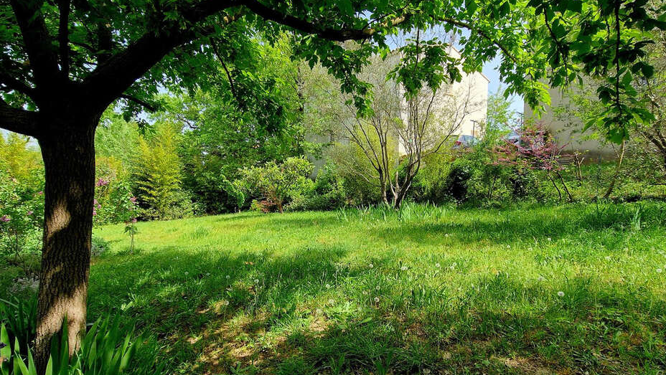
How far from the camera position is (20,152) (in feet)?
47.6

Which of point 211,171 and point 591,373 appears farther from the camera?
point 211,171

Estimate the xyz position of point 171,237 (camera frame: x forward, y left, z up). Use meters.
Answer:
(8.42, 4.44, -1.43)

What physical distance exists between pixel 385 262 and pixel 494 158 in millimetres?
6699

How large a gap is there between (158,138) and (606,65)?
1972cm

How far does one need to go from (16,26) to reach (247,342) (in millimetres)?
3230

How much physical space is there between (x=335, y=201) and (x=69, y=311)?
11.6 m

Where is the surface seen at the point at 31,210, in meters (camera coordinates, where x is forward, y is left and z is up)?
(4.76, 4.56, -0.37)

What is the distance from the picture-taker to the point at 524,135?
8.53 m

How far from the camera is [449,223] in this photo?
21.6 feet

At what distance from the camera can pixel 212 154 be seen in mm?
19198

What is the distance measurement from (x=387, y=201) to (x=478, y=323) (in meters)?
7.03

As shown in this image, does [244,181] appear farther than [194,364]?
Yes

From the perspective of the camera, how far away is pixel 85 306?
2.15 meters

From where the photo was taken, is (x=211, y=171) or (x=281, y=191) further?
(x=211, y=171)

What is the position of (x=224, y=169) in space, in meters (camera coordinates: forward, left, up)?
(17.34, 6.12, 0.95)

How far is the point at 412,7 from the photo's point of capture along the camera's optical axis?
2.89m

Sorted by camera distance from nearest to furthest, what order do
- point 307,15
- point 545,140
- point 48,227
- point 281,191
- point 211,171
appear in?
point 48,227, point 307,15, point 545,140, point 281,191, point 211,171

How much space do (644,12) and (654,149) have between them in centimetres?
501

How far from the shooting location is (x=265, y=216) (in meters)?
12.0

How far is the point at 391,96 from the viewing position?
808 centimetres

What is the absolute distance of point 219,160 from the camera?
1840 cm

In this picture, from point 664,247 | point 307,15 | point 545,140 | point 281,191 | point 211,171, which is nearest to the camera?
point 307,15
